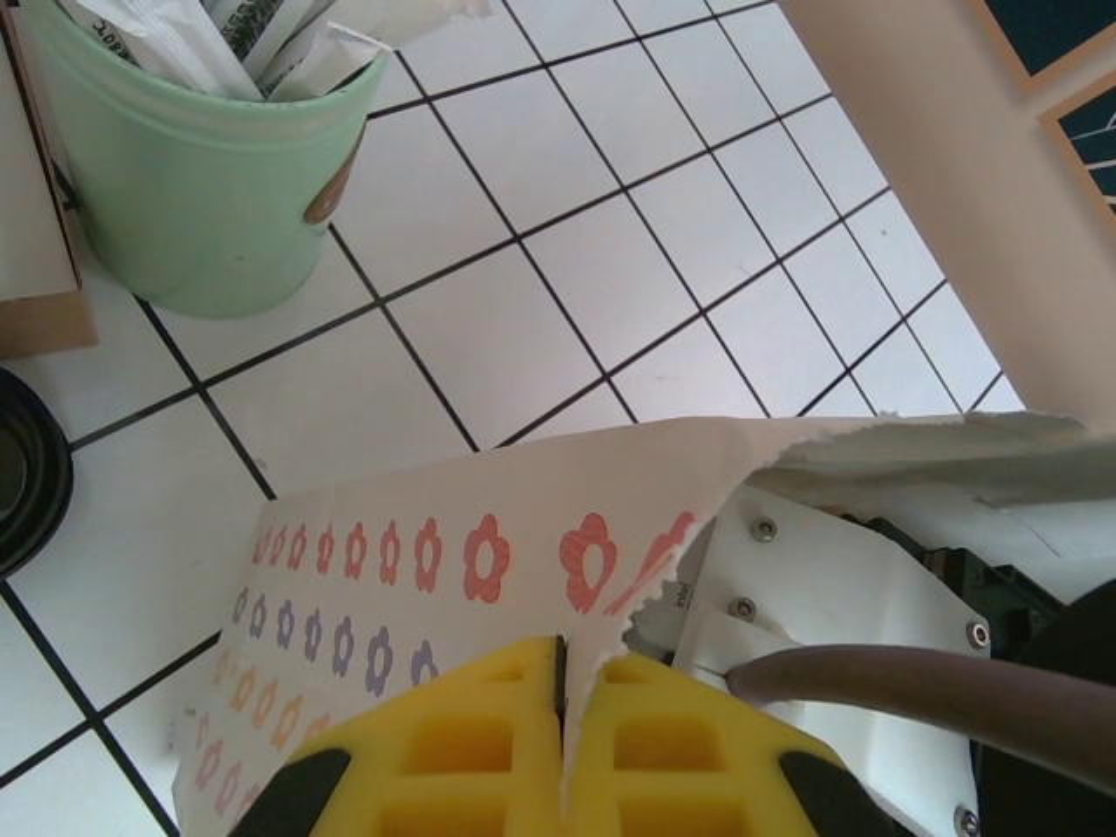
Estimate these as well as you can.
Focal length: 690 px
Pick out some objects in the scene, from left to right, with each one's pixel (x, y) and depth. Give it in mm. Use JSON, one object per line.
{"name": "white paper packet", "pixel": [175, 40], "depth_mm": 164}
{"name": "green bucket", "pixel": [194, 203], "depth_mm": 237}

